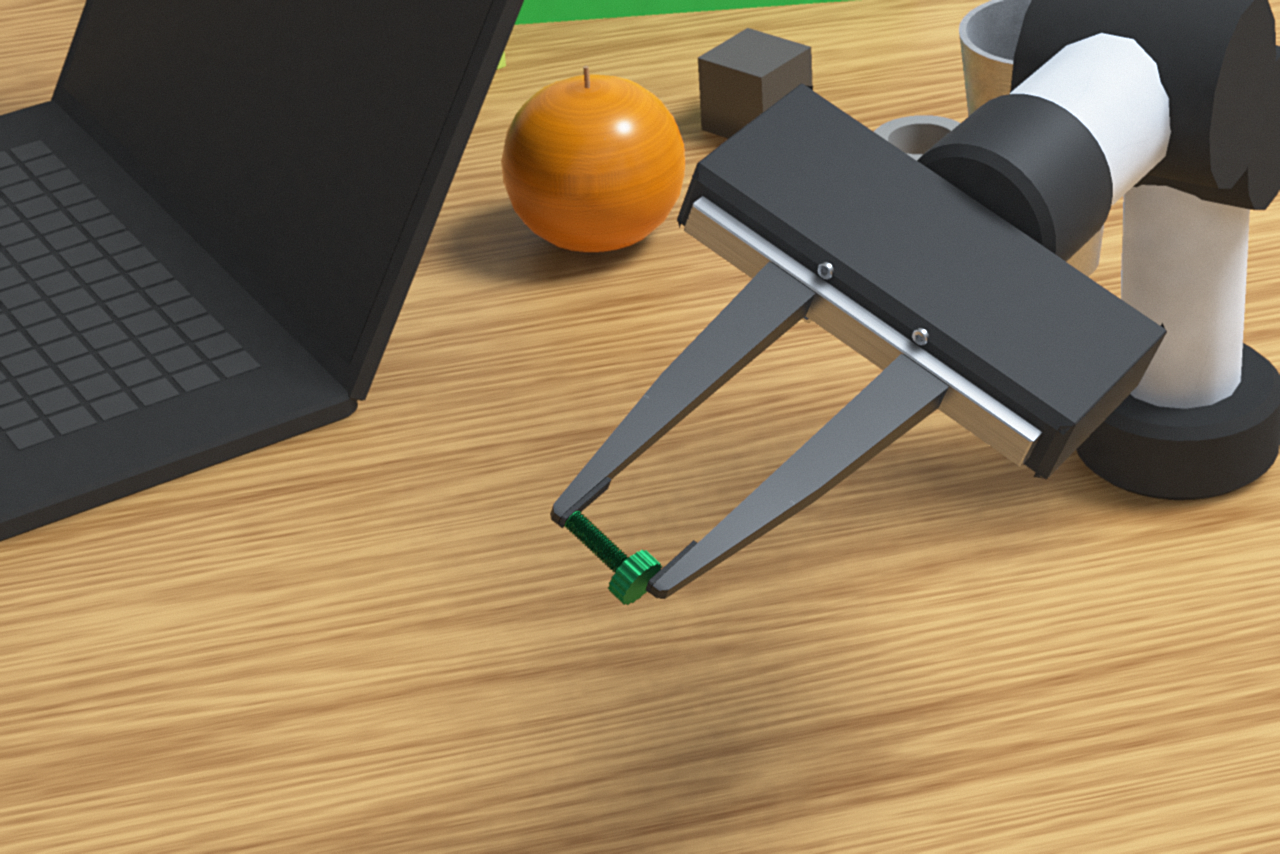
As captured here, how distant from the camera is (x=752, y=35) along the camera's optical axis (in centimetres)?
148.7

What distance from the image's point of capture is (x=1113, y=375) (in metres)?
0.867

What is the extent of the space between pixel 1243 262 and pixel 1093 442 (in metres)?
0.094

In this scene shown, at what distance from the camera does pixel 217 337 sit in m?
1.326

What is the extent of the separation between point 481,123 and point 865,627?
465 mm

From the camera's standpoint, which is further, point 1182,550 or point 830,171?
point 1182,550

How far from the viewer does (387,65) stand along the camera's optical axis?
129.5 centimetres

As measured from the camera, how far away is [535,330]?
134.0 cm

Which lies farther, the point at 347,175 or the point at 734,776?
the point at 347,175

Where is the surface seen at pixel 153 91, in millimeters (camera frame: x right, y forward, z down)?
(-235, 1455, -162)

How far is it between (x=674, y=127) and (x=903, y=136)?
0.429 ft

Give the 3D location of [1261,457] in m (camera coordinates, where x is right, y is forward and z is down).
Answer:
(0.247, 1.198, 0.012)

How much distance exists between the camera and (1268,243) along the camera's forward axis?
136.5 centimetres

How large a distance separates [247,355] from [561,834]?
343 mm

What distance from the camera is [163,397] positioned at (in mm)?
1287

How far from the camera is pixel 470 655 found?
1143mm
